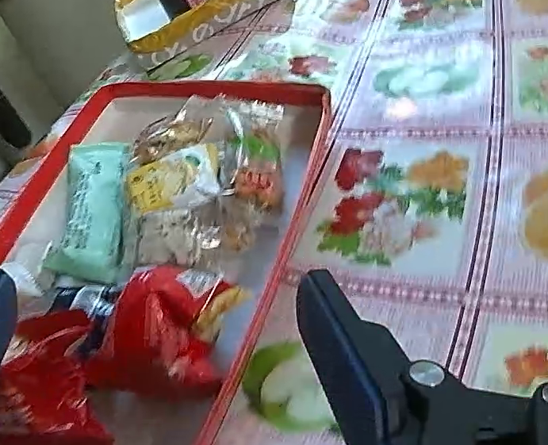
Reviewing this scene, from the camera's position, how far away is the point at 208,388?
20.9 centimetres

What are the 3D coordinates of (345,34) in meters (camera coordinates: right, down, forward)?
(0.070, -0.165, 0.416)

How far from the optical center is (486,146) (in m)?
0.282

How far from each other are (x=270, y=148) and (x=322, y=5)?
0.221 metres

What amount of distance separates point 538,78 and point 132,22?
484 mm

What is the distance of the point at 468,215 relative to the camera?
256 mm

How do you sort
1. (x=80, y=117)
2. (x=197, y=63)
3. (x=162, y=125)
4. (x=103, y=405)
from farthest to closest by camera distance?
1. (x=197, y=63)
2. (x=80, y=117)
3. (x=162, y=125)
4. (x=103, y=405)

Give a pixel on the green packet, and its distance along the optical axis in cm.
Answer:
(95, 214), 29.5 cm

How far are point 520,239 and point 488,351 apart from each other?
63 millimetres

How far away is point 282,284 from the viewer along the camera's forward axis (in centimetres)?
27.1

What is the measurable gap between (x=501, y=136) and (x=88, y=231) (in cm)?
26.4

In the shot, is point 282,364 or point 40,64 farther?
point 40,64

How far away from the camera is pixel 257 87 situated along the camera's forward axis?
13.03 inches

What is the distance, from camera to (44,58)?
74.45 inches

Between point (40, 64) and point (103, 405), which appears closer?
point (103, 405)

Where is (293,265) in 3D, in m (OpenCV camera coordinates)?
(0.012, 0.024, 0.279)

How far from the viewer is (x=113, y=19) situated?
64.34 inches

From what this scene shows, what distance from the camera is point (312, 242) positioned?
285 mm
